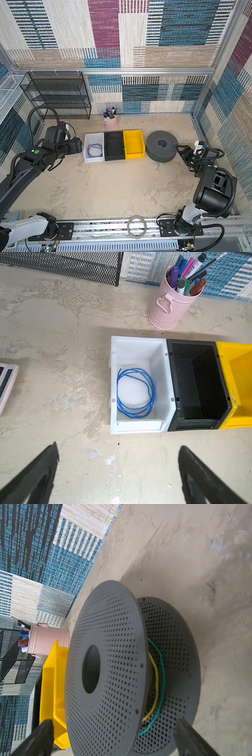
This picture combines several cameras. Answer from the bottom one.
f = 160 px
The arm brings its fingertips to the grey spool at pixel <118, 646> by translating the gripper 0.2in to the right, 0.6in up and 2.6in forward.
